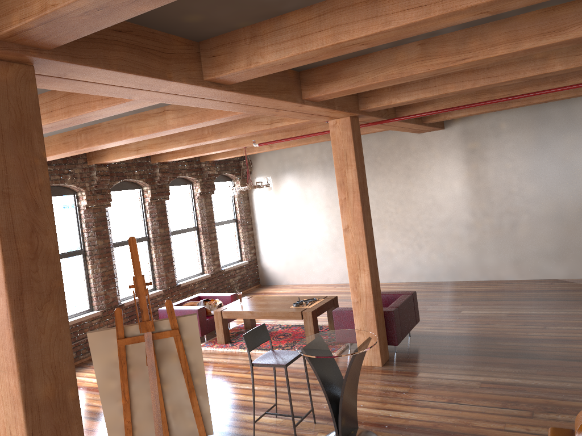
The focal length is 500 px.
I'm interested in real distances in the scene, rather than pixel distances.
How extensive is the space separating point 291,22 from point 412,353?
15.9 ft

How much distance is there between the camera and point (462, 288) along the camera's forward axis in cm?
958

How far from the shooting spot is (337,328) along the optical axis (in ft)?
22.2

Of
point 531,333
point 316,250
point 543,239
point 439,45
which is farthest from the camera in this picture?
point 316,250

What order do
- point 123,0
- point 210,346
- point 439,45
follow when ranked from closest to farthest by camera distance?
point 123,0
point 439,45
point 210,346

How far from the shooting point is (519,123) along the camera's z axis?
944 centimetres

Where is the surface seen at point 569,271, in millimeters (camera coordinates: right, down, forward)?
(5106, 1399, 9221)

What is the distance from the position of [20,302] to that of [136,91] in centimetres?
158

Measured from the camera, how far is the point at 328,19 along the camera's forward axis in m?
2.99

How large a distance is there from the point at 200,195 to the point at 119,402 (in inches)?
305

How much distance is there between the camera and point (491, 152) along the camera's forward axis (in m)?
9.72

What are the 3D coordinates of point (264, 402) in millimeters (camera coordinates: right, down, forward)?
(-297, 2294, 5545)

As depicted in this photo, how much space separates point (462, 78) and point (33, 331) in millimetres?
4733

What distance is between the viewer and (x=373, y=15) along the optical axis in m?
2.86

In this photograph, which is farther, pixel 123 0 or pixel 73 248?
pixel 73 248

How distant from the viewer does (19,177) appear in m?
2.38

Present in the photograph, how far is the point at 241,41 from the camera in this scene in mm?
3296

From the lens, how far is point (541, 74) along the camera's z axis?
510 centimetres

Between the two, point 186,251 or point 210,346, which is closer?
point 210,346

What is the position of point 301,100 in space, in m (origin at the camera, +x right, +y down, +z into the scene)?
(0.10, -0.89, 4.74)

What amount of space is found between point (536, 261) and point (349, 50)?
25.9 feet

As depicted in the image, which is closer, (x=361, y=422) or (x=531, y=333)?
(x=361, y=422)

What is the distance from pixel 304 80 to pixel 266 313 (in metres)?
3.95
